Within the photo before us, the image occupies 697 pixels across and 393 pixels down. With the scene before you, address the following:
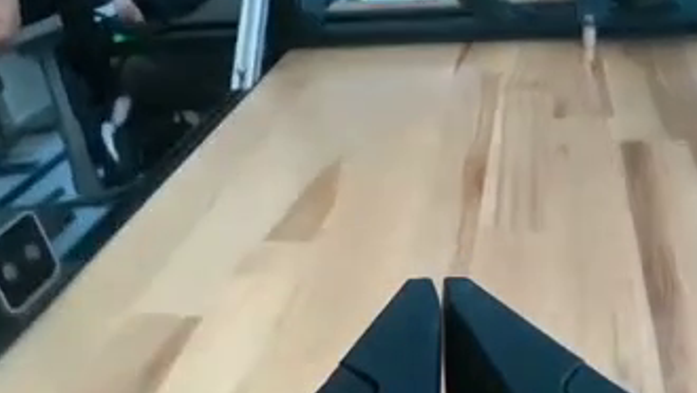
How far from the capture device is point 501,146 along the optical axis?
0.48 metres

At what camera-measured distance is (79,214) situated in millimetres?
436

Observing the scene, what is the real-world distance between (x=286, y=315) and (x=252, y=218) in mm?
105

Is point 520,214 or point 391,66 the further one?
point 391,66

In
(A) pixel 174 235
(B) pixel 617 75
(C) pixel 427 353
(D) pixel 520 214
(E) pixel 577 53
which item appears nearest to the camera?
(C) pixel 427 353

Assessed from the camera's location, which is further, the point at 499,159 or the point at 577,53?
the point at 577,53

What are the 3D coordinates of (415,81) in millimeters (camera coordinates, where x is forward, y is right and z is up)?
(608, 60, 103)

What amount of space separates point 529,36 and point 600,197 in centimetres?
30.3

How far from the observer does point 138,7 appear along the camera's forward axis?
83.0cm

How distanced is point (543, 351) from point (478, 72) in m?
0.56

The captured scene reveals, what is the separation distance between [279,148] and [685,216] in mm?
290

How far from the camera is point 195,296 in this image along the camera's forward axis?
379 mm

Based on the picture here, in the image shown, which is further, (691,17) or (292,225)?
(691,17)

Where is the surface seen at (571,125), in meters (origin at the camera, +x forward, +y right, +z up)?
(0.494, 0.165, 0.052)

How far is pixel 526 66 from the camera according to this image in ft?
1.98

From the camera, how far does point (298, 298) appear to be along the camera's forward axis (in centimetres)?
36.4

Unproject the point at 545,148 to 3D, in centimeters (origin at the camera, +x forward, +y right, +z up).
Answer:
(47.0, 13.9, 3.3)

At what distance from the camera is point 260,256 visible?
40.2cm

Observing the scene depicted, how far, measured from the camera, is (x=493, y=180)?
0.44 metres

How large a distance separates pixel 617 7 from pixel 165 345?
1.722 feet

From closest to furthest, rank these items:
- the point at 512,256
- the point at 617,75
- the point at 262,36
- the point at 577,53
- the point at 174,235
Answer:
the point at 512,256 < the point at 174,235 < the point at 617,75 < the point at 577,53 < the point at 262,36

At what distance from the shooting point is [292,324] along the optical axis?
1.136 ft

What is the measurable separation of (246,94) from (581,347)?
1.377 feet
